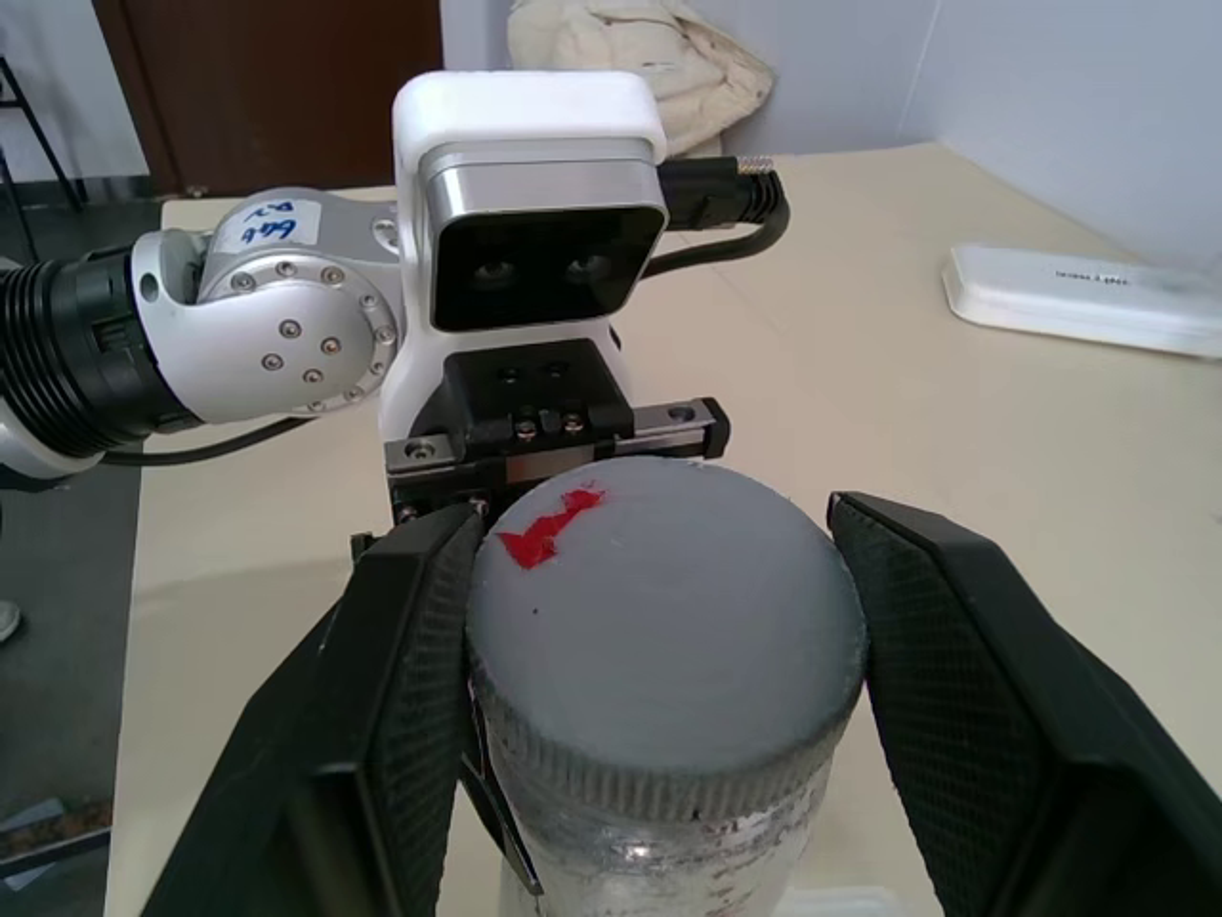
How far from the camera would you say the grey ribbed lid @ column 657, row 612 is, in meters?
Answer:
0.088 m
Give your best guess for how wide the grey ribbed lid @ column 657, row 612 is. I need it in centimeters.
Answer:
4.5 cm
